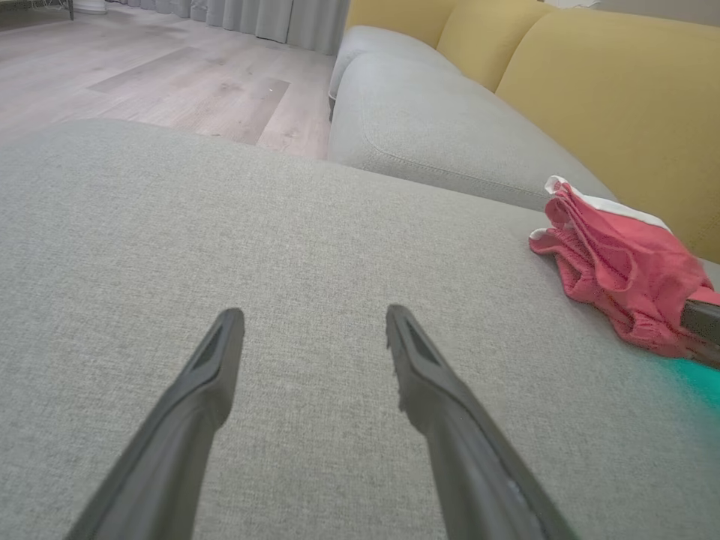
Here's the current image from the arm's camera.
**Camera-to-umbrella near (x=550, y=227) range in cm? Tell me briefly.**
I can't find the umbrella in this picture.

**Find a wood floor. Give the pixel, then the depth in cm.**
(x=58, y=67), 148.5 cm

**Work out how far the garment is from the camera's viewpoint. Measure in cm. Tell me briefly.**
I'd estimate 29.4 cm.

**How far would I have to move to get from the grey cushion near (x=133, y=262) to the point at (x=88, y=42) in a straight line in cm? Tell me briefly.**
The distance is about 252.9 cm.

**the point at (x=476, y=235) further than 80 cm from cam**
Nope

